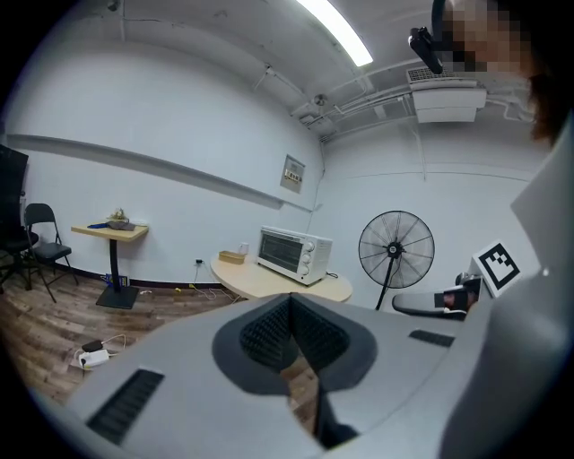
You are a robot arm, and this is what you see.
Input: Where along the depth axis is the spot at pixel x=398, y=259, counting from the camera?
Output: 109.4 centimeters
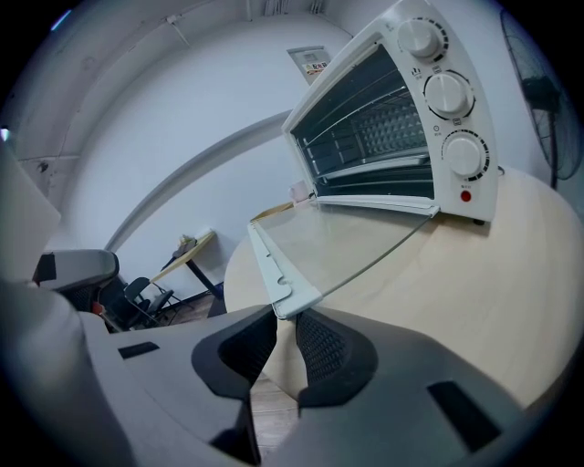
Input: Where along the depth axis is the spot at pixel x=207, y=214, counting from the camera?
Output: 133.0 centimeters
